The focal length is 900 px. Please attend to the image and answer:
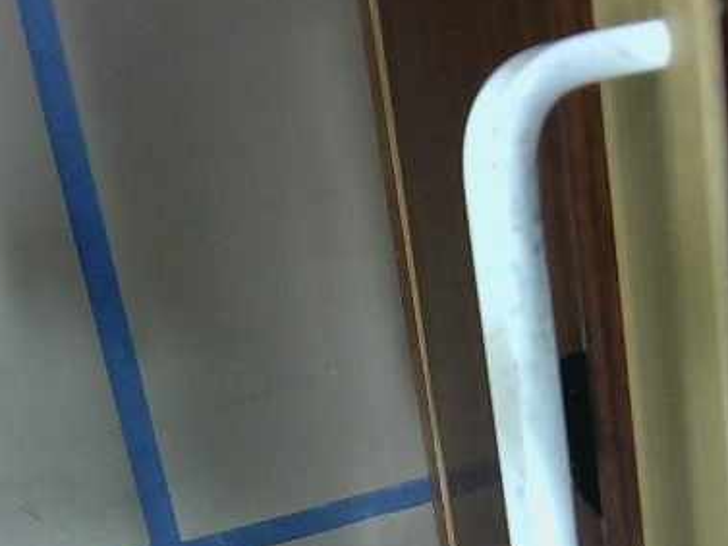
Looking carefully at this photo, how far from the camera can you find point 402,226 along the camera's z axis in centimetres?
29.3

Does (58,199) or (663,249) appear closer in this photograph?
(663,249)

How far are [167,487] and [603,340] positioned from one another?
0.167 meters

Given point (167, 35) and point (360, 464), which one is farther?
point (360, 464)

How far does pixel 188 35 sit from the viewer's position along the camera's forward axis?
27.5cm

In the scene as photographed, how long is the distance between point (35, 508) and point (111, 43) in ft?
0.487

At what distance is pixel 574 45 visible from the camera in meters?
0.141

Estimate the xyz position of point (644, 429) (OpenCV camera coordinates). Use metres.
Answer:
(0.052, 0.029, 0.170)

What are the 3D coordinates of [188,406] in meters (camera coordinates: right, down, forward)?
(-0.058, 0.044, 0.289)

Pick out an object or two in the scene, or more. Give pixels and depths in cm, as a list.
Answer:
- white bar handle [522, 446]: 14.9 cm

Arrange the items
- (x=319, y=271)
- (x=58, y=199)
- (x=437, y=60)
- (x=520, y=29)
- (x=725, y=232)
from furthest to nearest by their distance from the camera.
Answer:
1. (x=319, y=271)
2. (x=58, y=199)
3. (x=437, y=60)
4. (x=520, y=29)
5. (x=725, y=232)

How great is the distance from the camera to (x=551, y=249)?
18.9cm

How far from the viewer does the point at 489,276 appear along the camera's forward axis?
5.74 inches

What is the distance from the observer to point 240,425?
0.295 metres

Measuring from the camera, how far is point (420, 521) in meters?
0.320

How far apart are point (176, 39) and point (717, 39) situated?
17.9 centimetres

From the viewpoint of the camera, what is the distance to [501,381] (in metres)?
0.150

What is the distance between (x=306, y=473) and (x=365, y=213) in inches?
3.59
